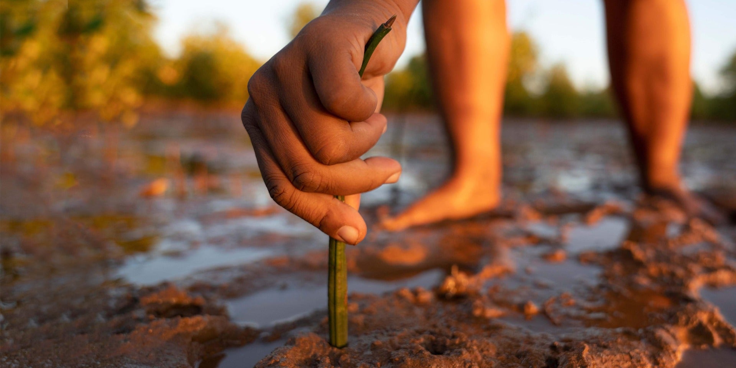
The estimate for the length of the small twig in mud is 9 inches.
